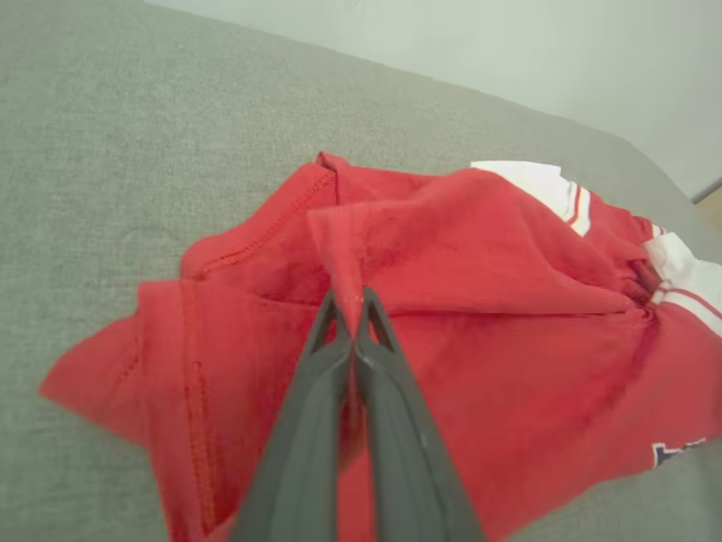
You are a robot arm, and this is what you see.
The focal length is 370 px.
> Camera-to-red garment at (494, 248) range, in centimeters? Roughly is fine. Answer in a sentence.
The red garment at (494, 248) sits about 18cm away.
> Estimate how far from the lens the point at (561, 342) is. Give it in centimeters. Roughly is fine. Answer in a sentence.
Its depth is about 19cm.
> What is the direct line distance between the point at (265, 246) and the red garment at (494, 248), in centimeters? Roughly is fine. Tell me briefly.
About 11cm, straight-line.
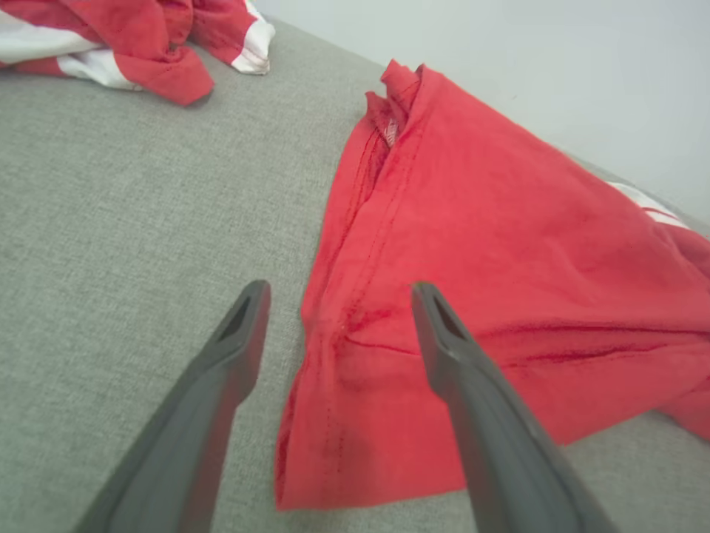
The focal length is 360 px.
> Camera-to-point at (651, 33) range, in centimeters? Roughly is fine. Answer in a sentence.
The point at (651, 33) sits about 52cm away.
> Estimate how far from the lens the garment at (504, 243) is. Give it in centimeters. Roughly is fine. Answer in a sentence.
Its depth is about 20cm.
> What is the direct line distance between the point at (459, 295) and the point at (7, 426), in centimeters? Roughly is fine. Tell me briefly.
About 18cm, straight-line.
